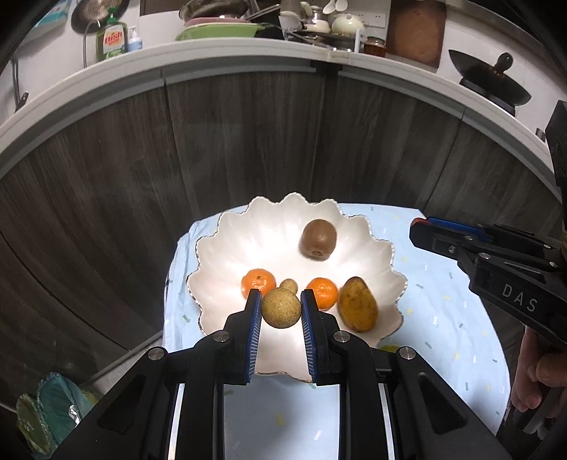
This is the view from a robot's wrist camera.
In this photo, of the point at [336, 74] and the point at [439, 350], the more distant one is the point at [336, 74].
In this photo, of the point at [121, 112] and the point at [214, 87], the more distant one is the point at [214, 87].
In this photo, of the point at [420, 122] and the point at [293, 140], the more distant one is the point at [293, 140].
From the lens, the point at [260, 201] is about 35 centimeters away.
The direct distance between the point at [121, 112] and the point at [260, 201] works out to 28 centimeters.
The point at [420, 122] lies at a distance from the point at [214, 87] of about 45 centimeters.
